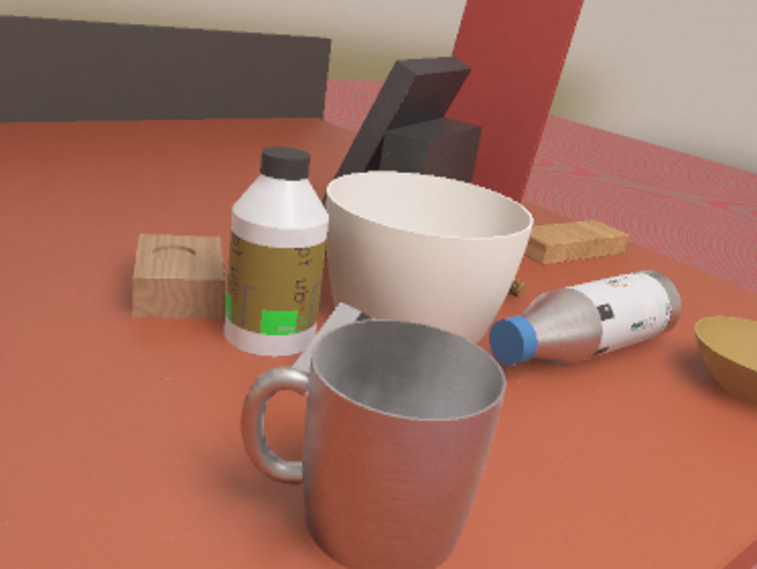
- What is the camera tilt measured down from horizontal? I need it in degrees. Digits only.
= 23
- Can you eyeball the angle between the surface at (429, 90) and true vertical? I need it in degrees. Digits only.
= 22
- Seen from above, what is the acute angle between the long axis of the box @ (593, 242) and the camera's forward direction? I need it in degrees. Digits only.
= 53
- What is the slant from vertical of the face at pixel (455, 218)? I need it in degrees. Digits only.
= 7
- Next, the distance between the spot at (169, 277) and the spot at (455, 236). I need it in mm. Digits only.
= 230
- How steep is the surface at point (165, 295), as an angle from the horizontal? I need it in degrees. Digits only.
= 90
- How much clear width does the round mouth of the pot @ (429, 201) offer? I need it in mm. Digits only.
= 144
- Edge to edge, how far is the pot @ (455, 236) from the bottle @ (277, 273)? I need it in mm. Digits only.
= 11
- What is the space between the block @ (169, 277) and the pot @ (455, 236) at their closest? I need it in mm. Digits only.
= 72
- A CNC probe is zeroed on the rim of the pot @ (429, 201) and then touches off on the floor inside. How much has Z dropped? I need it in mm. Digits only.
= 82
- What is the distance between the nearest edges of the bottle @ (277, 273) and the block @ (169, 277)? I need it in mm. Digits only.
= 7
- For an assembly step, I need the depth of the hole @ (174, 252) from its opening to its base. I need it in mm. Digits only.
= 3
